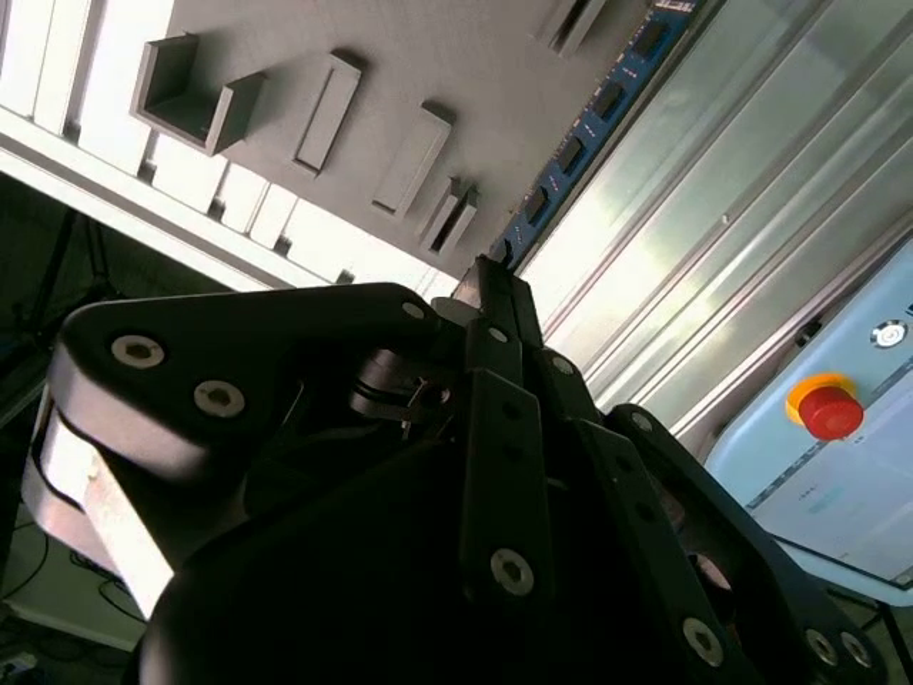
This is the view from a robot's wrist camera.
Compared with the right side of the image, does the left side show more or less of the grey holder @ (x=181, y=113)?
More.

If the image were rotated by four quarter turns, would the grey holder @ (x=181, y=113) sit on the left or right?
Left.

